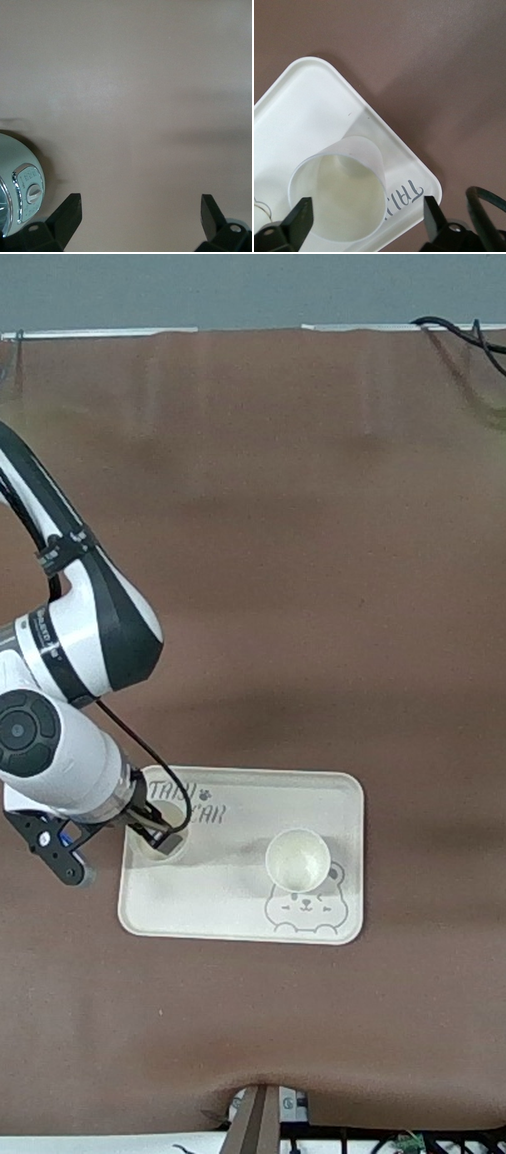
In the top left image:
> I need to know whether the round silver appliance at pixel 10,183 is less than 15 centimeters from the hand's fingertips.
No
